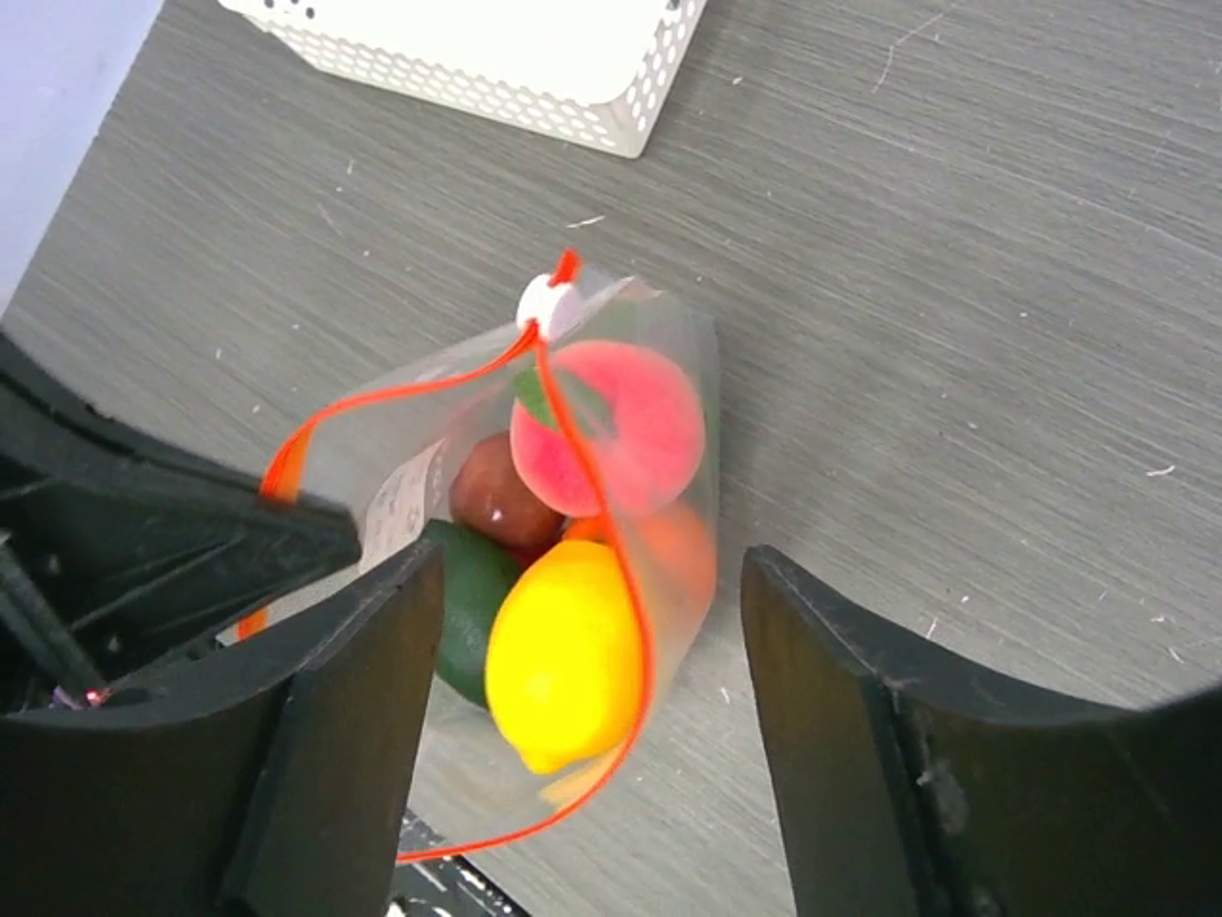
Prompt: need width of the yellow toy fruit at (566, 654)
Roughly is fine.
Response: 6 centimetres

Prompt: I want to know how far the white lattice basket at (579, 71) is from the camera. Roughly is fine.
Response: 39 centimetres

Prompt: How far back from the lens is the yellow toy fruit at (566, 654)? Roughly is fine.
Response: 28 centimetres

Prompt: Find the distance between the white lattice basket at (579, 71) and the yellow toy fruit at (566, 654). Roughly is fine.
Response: 30 centimetres

